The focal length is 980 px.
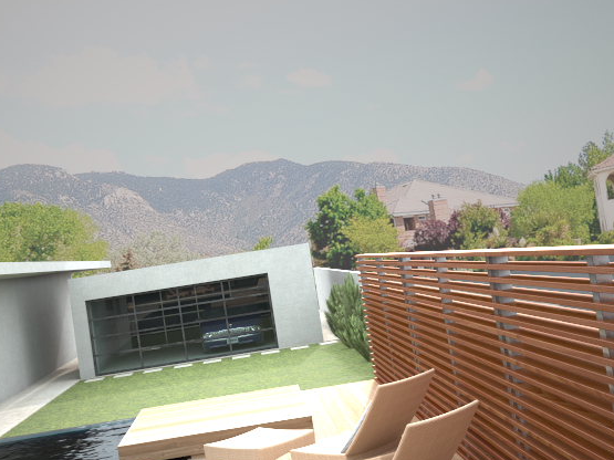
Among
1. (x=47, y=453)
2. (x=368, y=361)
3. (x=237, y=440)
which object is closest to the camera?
(x=237, y=440)

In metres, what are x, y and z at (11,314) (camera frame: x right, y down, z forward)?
(-8.01, 2.29, 26.39)

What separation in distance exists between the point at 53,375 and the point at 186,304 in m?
5.26

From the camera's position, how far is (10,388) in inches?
992

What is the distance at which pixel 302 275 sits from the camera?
90.3 ft

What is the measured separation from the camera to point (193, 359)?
2736 cm

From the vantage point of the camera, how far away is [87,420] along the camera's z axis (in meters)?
18.5

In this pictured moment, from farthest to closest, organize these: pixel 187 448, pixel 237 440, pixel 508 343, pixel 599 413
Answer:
1. pixel 187 448
2. pixel 237 440
3. pixel 508 343
4. pixel 599 413

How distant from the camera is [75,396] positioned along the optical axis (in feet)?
75.7

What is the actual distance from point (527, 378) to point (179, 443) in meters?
4.99

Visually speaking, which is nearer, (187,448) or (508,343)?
(508,343)

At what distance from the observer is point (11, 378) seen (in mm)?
25458

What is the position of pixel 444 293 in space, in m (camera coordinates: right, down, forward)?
(1.14, 0.52, 8.23)

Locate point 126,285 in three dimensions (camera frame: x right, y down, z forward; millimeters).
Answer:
(-5026, 1548, 27184)

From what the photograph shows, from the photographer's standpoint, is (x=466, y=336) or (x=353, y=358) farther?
(x=353, y=358)

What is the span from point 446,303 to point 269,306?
769 inches

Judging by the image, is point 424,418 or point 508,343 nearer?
point 508,343

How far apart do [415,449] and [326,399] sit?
6674mm

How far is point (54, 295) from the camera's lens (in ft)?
108

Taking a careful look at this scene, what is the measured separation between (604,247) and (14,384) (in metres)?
23.4

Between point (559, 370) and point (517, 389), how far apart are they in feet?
2.51

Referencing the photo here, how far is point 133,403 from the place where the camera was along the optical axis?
20134mm

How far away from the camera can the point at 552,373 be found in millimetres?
5516
